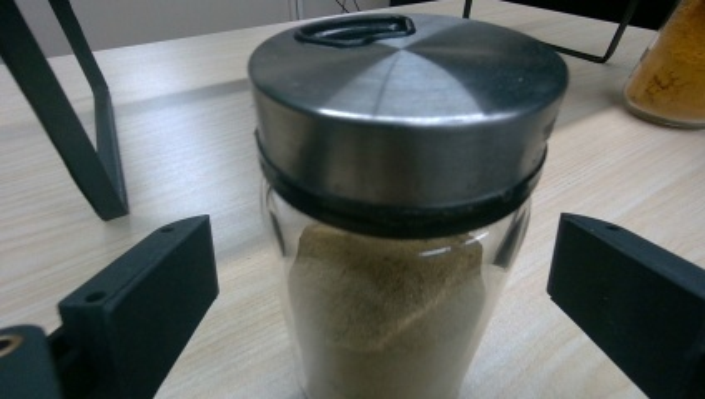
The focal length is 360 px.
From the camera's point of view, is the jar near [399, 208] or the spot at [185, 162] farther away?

The spot at [185, 162] is farther.

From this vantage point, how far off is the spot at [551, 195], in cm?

That's 21.7 cm.

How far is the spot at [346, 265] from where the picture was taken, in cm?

About 7.4 cm from the camera.

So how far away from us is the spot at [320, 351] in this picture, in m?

Maybe 0.095 m.

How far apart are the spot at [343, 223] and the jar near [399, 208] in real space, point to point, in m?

Roughly 0.011 m in a straight line.

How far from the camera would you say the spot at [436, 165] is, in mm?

Close to 57 mm.

